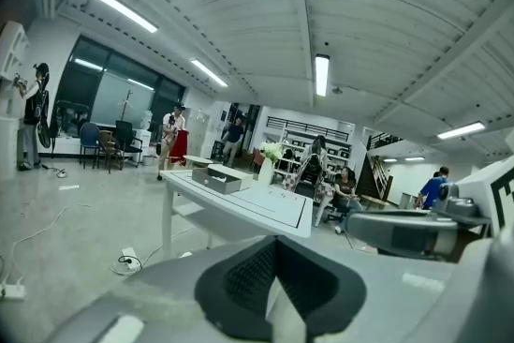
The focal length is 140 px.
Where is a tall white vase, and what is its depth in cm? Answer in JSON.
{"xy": [264, 177], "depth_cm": 89.3}
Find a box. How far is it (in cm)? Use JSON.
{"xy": [237, 181], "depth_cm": 67.6}
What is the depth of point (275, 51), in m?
2.10
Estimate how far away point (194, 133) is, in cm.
407.7
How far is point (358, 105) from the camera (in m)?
2.93
